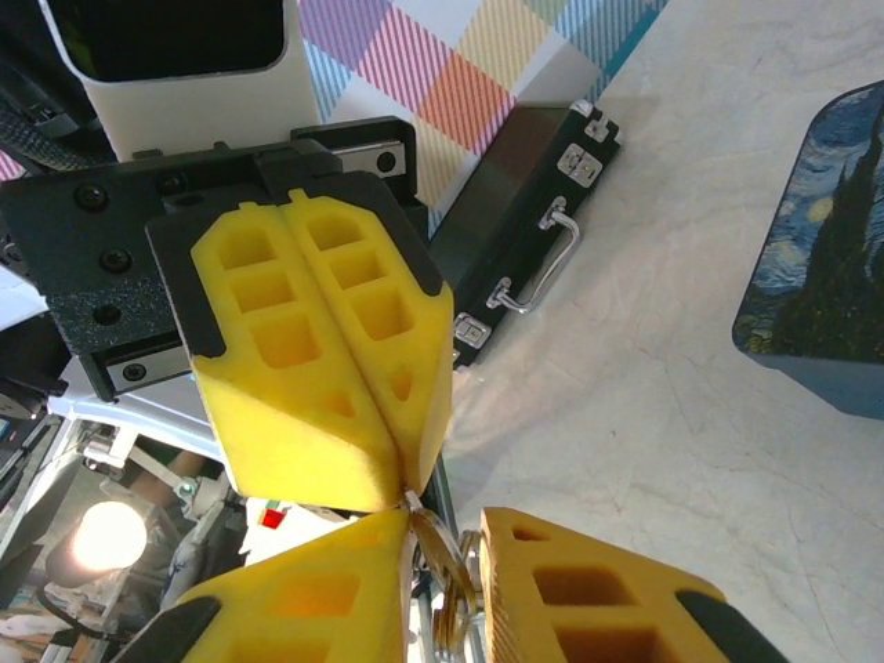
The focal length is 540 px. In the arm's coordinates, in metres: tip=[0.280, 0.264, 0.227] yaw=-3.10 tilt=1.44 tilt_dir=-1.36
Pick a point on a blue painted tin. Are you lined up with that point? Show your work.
Blue painted tin: pixel (829, 249)
Where the gripper would land if lowered vertically: (444, 538)
Gap right in the picture ≈ 0.074 m
Gap up in the picture ≈ 0.136 m
Picture right, in the arm's axes = (cos(yaw), sin(yaw)) = (cos(-3.10), sin(-3.10)) = (-0.999, -0.042)
Picture up, in the arm's axes = (-sin(yaw), cos(yaw)) = (0.042, -0.999)
Move = gap right * picture right + gap up * picture up = 0.074 * (-0.999, -0.042) + 0.136 * (0.042, -0.999) = (-0.068, -0.139) m
Target = tip + move = (0.280, 0.264) + (-0.068, -0.139) = (0.212, 0.125) m
Length of the move = sqrt((-0.068)^2 + (-0.139)^2) = 0.155 m
Lined up (within 0.02 m)? 0.155 >= 0.02, so no
